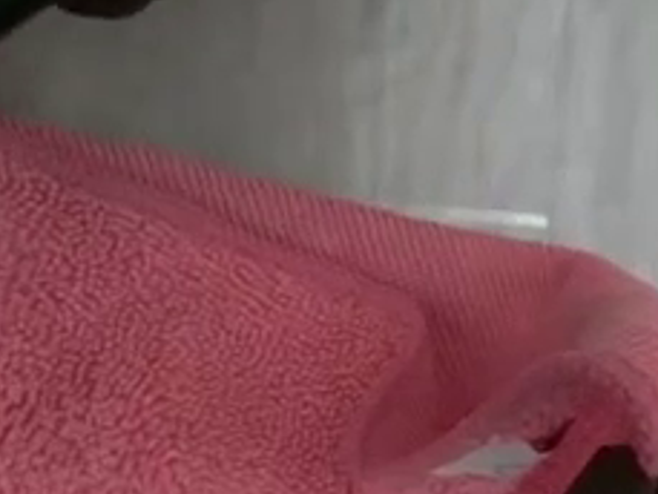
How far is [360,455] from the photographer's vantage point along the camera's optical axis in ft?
0.647

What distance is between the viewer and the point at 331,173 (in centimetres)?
21.3

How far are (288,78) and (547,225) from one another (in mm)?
66

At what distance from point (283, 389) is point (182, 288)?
0.093ft

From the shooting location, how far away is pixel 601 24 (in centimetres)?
21.5

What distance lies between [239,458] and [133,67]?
0.086 m

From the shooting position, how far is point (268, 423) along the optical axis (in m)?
0.197

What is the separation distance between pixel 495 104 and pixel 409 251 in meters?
0.040

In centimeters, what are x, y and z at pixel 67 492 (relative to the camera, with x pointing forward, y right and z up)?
(19.5, -4.9, -4.8)

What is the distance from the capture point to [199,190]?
20.9 cm

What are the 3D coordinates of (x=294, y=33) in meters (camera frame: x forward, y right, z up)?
(0.217, -0.006, 0.047)

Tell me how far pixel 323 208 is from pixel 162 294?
0.037 m

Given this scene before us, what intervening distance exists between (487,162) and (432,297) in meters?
0.035

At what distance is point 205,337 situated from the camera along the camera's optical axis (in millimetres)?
198

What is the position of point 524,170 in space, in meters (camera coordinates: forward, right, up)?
(0.212, 0.045, 0.018)

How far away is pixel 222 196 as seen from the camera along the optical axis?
0.208m

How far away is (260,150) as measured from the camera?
214 mm

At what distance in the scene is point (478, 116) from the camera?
0.214 m
